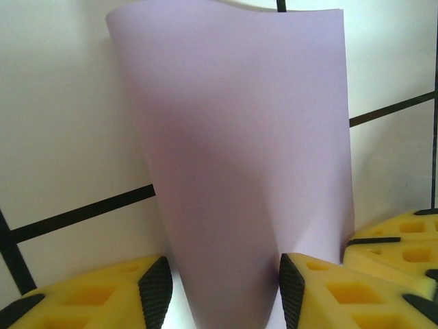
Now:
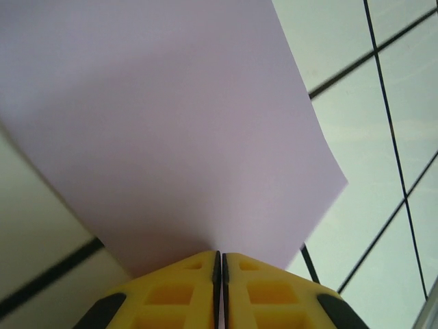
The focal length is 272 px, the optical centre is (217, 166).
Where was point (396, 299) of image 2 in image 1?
out of view
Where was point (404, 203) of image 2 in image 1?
out of view
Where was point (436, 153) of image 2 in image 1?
out of view
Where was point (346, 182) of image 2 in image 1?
out of view
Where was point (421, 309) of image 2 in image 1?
out of view
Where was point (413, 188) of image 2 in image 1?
out of view
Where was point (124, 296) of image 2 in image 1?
on the gripper
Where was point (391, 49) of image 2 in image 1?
out of view
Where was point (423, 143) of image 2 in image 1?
out of view
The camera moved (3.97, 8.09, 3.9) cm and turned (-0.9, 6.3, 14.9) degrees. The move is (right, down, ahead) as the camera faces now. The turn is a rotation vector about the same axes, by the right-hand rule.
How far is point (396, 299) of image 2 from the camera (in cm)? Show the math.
In image 1: out of view, so can't triangulate
Depth: about 18.3 cm
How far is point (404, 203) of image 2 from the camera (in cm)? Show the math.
In image 1: out of view, so can't triangulate
Depth: about 18.2 cm
